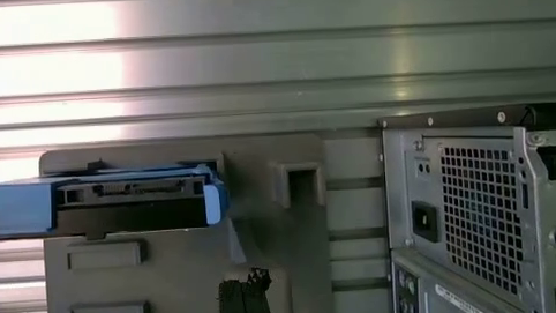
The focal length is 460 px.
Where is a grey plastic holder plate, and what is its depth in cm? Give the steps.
Position in the image: (113, 287)
Edges: (45, 257), (326, 239)
Span in the image = √((326 - 45)² + (257 - 239)²) = 282 px
Physical span ≈ 21.5 cm
Distance from the camera = focal length × physical span / span in the image = 460 × 21.5 / 282 = 35.1 cm
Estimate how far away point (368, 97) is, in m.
0.361
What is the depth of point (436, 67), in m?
0.363
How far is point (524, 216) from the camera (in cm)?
19.6
